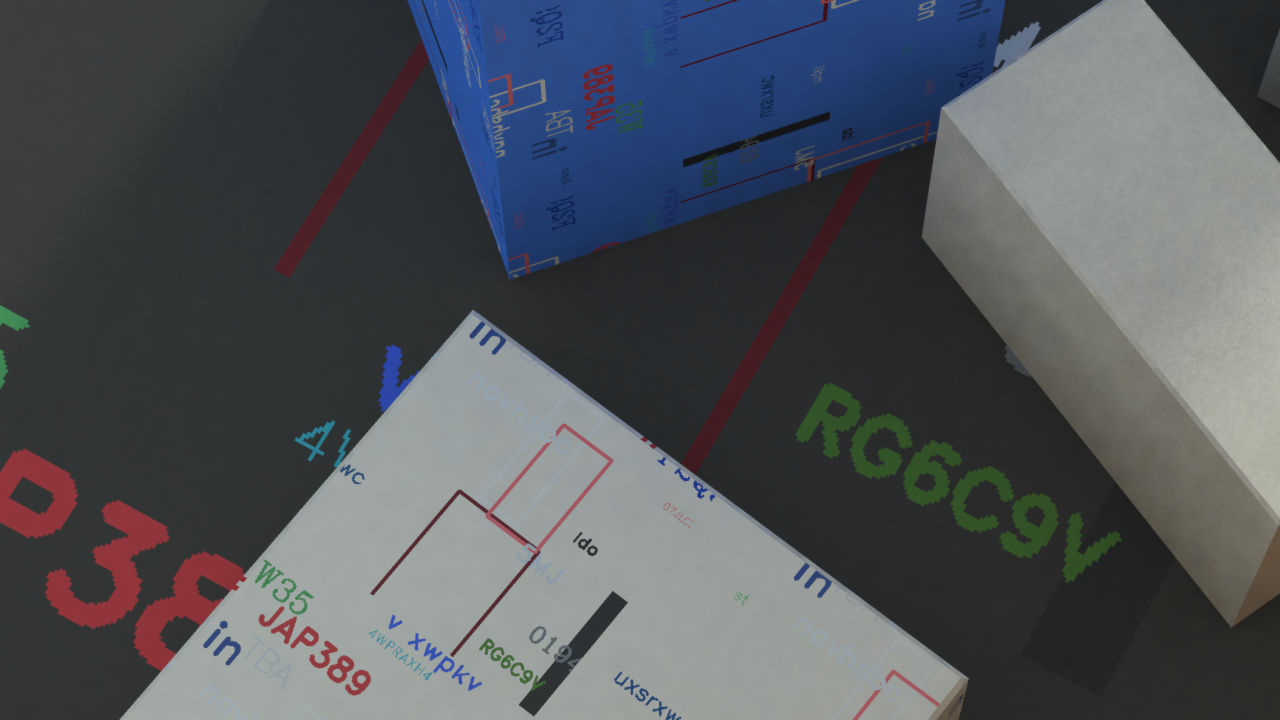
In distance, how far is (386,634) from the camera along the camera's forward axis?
0.515 meters

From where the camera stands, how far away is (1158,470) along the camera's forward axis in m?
0.528

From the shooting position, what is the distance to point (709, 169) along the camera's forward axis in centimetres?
54.8

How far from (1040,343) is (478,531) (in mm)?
84

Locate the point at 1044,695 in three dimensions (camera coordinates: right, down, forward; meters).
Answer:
(0.056, 0.046, 0.538)

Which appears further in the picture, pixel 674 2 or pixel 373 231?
pixel 373 231

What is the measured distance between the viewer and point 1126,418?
527 mm

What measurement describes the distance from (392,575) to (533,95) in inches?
2.62

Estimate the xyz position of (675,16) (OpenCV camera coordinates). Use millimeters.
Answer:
(4, -44, 497)

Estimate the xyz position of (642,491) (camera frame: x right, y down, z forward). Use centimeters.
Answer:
(0.0, 1.7, 52.1)

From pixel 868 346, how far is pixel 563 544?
62mm

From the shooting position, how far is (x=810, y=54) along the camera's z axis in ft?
1.716

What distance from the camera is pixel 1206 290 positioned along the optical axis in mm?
509

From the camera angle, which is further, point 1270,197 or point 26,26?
point 26,26

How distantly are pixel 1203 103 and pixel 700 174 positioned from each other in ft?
0.239

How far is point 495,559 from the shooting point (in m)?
0.518

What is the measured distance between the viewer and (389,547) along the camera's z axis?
1.703ft

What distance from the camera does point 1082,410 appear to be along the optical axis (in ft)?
1.780

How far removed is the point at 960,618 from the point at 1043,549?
0.015m

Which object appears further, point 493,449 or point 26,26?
point 26,26

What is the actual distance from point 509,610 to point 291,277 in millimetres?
71
